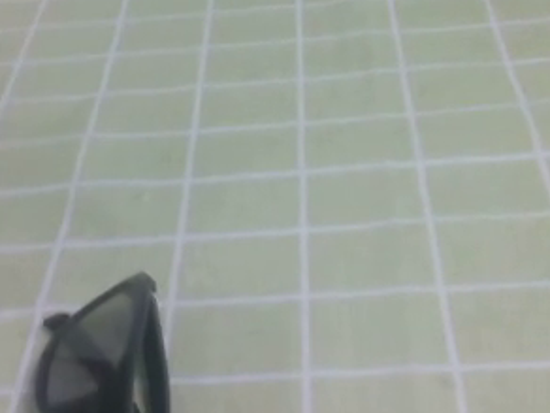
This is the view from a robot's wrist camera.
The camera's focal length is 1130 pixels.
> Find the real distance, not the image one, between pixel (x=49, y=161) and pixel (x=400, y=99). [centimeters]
Just about 15.3 centimeters.
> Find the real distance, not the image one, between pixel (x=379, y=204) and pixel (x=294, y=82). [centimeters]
Just about 9.9 centimeters.
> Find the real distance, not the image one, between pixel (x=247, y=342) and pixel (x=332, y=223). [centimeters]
Just about 6.8 centimeters.
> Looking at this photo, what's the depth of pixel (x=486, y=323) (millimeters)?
It's about 381 millimeters away.
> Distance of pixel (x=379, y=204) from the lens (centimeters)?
I'd estimate 43.5 centimeters.
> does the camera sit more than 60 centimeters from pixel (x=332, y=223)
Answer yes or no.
no
